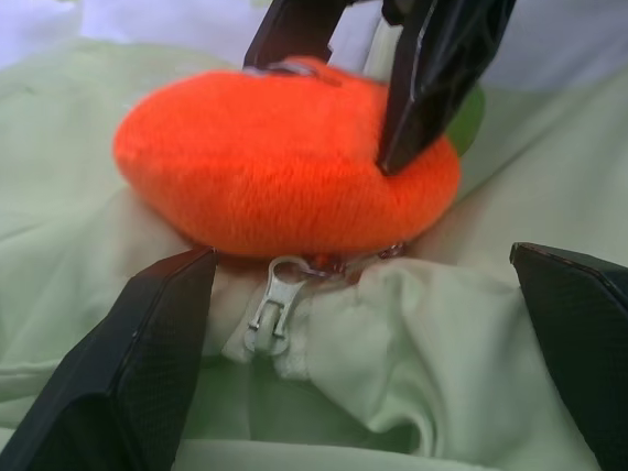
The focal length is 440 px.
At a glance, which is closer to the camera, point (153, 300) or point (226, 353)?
point (153, 300)

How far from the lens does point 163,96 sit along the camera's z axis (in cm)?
10.9

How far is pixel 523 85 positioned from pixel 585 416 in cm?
12.1

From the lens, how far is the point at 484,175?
140 mm

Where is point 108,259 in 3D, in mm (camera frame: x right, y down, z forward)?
(-48, 6, 102)

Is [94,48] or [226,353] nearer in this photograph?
[226,353]

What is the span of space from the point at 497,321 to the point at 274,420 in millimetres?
55

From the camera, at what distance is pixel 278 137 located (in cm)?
10.0

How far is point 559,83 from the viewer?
5.96 inches

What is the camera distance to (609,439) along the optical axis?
67mm

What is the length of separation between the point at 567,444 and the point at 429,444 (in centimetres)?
2.5

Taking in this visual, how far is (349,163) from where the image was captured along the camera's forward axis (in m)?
0.099

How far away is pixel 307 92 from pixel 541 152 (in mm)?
79

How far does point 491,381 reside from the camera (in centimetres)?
8.3

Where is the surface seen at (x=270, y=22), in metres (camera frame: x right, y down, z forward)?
(-0.015, -0.074, 0.150)

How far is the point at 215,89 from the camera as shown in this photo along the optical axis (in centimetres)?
11.1

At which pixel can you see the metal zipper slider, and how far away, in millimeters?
(269, 316), 92 millimeters

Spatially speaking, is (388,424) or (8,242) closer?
(388,424)
